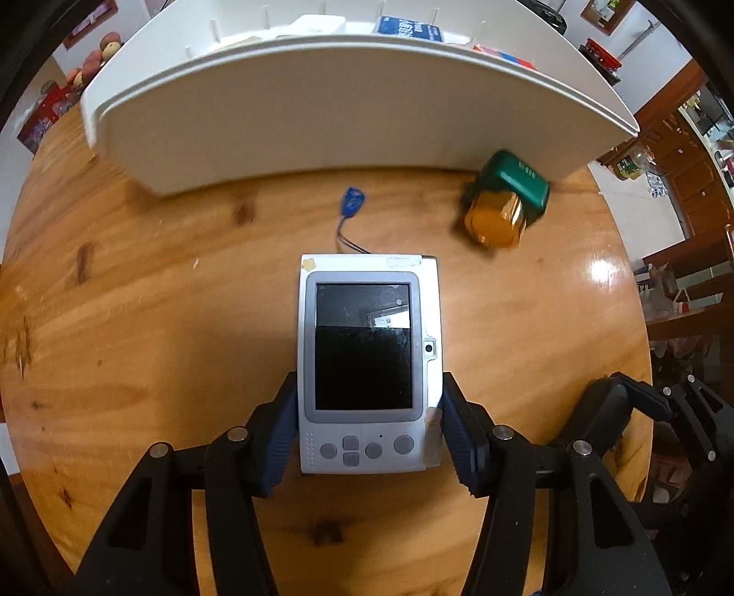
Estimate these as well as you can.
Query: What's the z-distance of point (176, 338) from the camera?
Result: About 0.12 metres.
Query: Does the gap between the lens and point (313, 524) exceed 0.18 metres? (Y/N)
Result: N.
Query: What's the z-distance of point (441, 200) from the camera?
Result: About 0.14 metres.
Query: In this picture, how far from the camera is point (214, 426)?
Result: About 0.11 metres.
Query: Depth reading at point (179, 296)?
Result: About 0.12 metres.
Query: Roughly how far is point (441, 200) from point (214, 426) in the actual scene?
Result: About 0.16 metres.
